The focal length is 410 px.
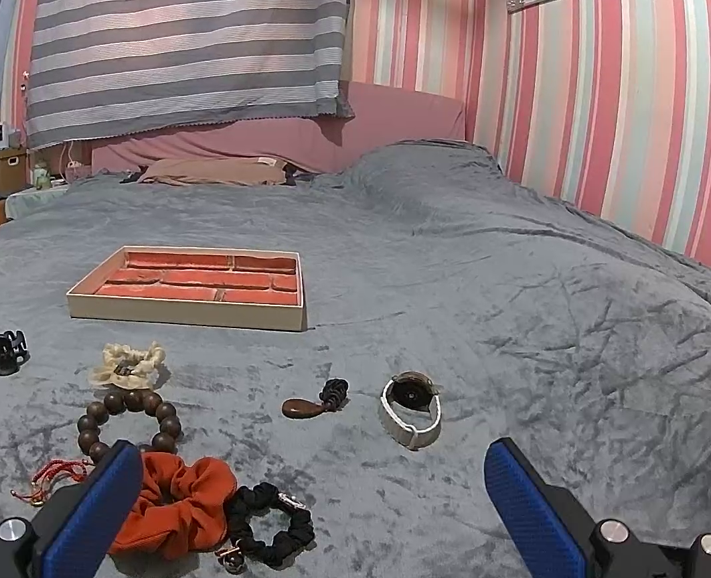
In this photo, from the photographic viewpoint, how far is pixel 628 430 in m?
0.350

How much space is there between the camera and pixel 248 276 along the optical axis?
0.688 metres

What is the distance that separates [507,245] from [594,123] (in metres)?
0.893

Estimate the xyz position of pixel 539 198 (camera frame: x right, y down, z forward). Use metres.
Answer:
(0.660, -0.331, 1.359)

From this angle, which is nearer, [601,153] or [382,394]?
[382,394]

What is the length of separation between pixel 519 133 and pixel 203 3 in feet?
5.384

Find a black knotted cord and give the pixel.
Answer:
(310,404)

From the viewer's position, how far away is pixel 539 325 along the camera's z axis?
0.526 m

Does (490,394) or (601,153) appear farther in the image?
(601,153)

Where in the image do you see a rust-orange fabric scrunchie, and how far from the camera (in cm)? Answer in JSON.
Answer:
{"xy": [183, 505], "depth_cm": 22.2}

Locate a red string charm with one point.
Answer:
(53, 479)

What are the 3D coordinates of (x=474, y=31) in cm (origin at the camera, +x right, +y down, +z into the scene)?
(71.8, -149.0, 198.6)

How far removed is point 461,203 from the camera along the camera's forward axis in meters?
1.015

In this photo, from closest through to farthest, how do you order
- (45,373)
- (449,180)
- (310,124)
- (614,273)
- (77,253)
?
(45,373) → (614,273) → (77,253) → (449,180) → (310,124)

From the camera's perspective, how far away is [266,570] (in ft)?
0.709

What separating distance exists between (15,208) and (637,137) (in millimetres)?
2674

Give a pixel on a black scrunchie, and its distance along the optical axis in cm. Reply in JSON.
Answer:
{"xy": [274, 522], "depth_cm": 25.5}

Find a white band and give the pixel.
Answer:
[411,411]

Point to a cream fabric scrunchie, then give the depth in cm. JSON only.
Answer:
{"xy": [128, 366], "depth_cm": 36.5}

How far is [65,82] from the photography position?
62.38 inches

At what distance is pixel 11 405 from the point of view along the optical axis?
0.288 meters

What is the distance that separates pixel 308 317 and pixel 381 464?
284 millimetres

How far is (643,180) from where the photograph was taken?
101.1cm
